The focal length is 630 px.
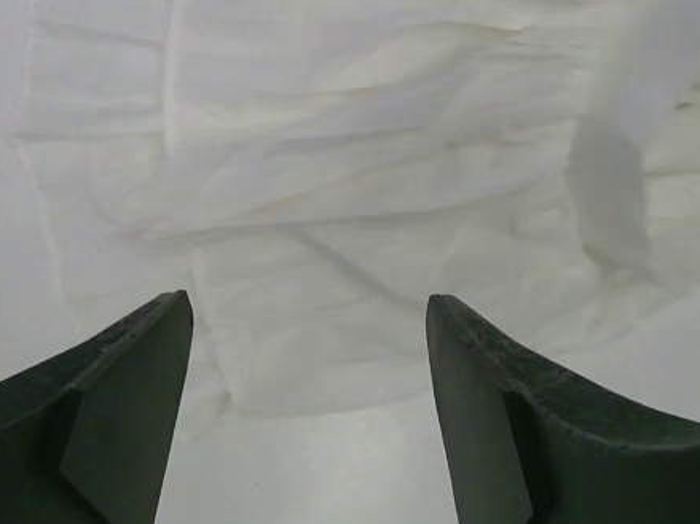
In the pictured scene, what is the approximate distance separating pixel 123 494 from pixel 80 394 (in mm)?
28

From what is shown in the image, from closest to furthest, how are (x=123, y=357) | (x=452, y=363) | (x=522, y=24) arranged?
(x=123, y=357) < (x=452, y=363) < (x=522, y=24)

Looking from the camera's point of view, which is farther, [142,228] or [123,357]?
[142,228]

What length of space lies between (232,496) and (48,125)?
21.1 centimetres

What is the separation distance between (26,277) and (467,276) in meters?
0.223

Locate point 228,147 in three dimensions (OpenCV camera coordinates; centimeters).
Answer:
(-6.0, -5.6, 30.2)

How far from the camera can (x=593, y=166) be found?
299 mm

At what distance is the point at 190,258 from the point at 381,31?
145mm

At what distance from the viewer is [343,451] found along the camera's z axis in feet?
1.057

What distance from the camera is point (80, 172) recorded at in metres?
0.306

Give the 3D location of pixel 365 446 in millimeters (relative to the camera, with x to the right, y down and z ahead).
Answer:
(8, 94, 322)

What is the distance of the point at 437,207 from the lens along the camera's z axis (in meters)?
0.304

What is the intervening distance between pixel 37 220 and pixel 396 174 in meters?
0.182

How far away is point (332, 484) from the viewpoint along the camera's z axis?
325 mm

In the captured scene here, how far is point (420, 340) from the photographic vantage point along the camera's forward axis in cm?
31.3

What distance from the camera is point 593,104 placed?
0.296 meters

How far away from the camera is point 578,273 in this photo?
12.10 inches

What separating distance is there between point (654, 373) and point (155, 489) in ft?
0.882

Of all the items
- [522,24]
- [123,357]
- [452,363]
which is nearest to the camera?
[123,357]

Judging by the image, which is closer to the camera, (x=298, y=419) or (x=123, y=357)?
(x=123, y=357)

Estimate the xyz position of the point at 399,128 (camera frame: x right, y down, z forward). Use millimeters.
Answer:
(24, -65, 300)

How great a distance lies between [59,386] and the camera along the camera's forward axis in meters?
0.088

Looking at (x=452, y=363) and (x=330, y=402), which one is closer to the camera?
(x=452, y=363)
